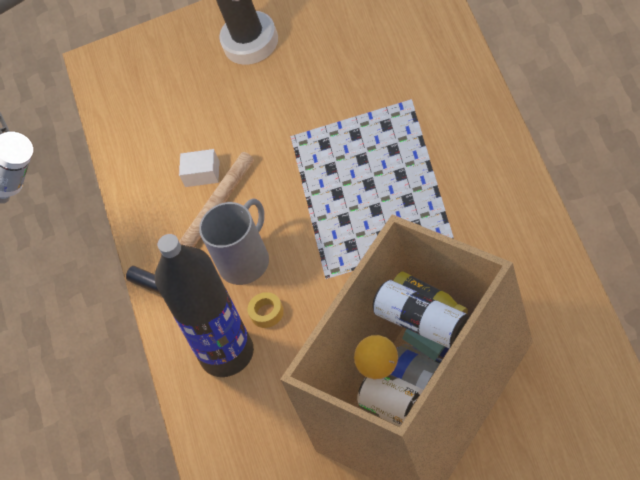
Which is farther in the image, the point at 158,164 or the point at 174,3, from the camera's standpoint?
the point at 174,3

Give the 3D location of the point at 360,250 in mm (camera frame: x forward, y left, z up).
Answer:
(2850, -64, -17)

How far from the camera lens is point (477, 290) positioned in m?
2.62

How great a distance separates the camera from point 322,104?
3031 millimetres

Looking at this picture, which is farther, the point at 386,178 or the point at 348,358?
the point at 386,178

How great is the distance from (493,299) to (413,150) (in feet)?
1.64

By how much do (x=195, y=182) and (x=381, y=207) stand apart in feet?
1.06

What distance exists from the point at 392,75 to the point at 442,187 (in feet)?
0.84

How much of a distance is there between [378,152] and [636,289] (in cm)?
84.1

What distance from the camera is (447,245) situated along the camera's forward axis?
2559 mm

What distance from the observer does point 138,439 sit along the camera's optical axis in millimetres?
3627

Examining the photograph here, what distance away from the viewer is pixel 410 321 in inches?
99.34

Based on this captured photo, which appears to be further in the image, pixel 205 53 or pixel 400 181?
pixel 205 53

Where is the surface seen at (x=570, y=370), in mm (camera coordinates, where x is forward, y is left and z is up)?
(2648, -366, -191)

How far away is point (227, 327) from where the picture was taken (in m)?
2.69

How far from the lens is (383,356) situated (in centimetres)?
252.7

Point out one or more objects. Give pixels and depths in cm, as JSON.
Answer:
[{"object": "bottle", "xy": [202, 308], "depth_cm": 262.0}, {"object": "block", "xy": [199, 168], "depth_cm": 296.9}]

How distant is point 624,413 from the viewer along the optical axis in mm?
2590
